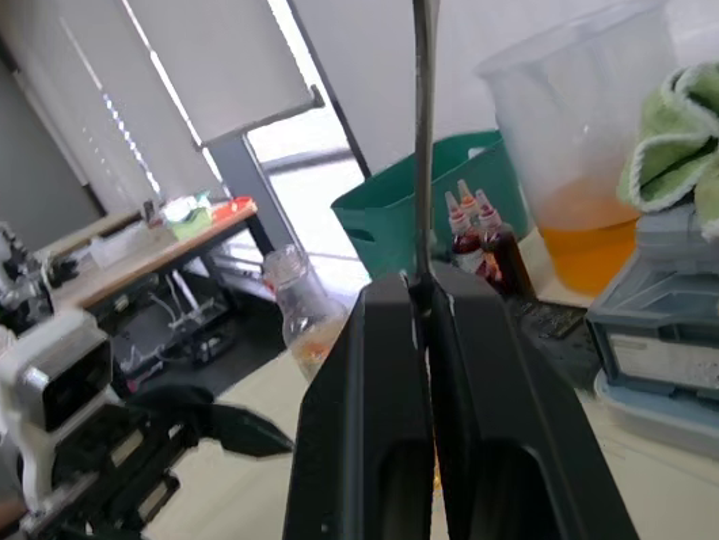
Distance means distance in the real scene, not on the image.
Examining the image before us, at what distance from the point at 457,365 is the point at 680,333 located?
1.098ft

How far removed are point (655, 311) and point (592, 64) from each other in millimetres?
233

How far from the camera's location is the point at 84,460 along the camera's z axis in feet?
0.88

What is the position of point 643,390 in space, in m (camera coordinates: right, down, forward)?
(0.204, 0.086, 0.382)

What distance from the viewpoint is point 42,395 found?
0.807 feet

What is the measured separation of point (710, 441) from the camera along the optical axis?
0.34 meters

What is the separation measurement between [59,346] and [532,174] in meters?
0.46

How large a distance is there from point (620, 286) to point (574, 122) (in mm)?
172

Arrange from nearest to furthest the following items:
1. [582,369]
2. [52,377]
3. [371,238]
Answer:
1. [52,377]
2. [582,369]
3. [371,238]

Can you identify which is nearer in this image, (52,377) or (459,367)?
(459,367)

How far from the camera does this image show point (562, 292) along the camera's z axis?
23.43 inches

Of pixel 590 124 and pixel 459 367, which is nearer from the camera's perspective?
pixel 459 367

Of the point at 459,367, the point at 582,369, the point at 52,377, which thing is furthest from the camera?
the point at 582,369

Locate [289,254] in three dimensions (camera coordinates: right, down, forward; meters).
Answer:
(-0.061, -0.014, 0.469)

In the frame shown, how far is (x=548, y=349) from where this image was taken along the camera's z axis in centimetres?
46.7

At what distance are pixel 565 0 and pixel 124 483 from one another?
33.70 inches

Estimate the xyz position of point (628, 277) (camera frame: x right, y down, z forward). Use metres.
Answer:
(0.207, 0.006, 0.406)

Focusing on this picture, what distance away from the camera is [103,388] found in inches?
11.00

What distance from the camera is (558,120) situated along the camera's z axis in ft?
1.61

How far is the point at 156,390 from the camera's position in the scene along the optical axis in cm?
31.3

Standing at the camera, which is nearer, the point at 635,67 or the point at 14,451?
the point at 14,451

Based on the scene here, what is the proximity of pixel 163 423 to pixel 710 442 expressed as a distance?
33.7 centimetres

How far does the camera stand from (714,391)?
1.120ft
